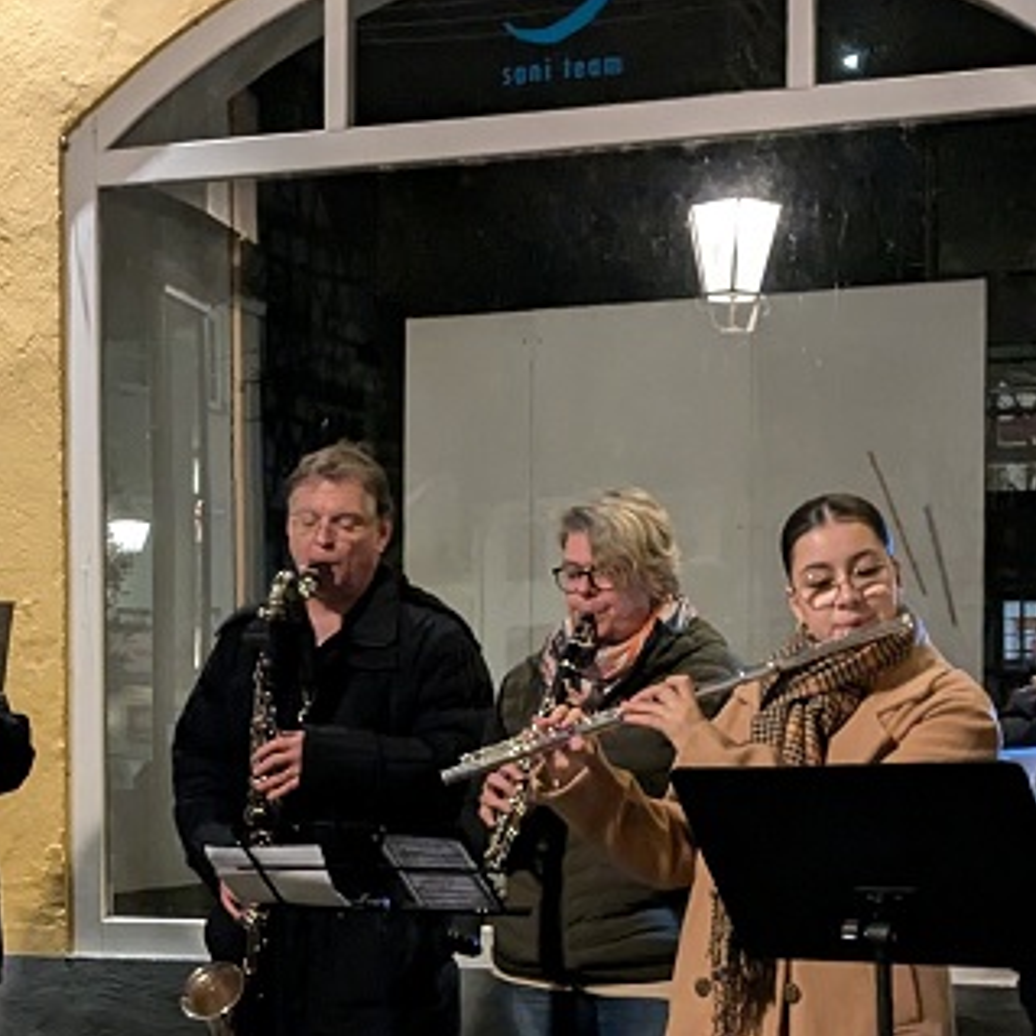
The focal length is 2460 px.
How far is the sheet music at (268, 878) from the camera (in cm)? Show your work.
Opposite edges: (218, 897), (345, 894)
True span ≈ 22.8 cm
Apparent span = √((345 - 218)² + (897 - 894)²) = 127 px
Distance from the camera = focal length · true span / apparent span = 2460 · 22.8 / 127 = 441.6 cm
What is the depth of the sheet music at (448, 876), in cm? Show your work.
Opposite edges: (380, 839), (502, 908)
True span ≈ 23.9 cm
Apparent span = √((502 - 380)² + (908 - 839)²) = 140 px
Distance from the camera = focal length · true span / apparent span = 2460 · 23.9 / 140 = 420.0 cm
